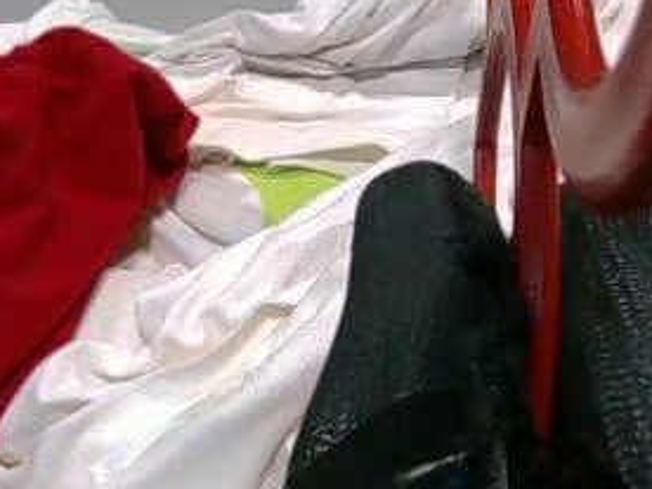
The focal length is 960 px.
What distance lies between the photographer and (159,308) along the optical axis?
0.846 ft

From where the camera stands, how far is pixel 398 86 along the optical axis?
0.41 m

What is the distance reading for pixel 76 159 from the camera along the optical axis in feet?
0.96

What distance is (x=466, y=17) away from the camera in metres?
0.40

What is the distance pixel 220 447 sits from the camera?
7.92 inches

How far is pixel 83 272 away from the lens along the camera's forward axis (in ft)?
0.92

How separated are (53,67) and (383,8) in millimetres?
152

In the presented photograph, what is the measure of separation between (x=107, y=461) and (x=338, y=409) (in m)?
0.15

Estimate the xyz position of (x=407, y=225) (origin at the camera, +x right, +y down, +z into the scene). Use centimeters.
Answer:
(0.7, -0.2, 7.9)

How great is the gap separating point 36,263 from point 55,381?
41 mm

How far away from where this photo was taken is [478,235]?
0.08 meters

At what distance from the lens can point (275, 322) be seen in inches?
8.98

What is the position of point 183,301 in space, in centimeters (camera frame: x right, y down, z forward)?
(-3.5, 1.4, 25.0)

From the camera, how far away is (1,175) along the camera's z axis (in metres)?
0.28

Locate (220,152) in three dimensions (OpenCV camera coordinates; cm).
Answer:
(-4.0, -3.5, 37.2)
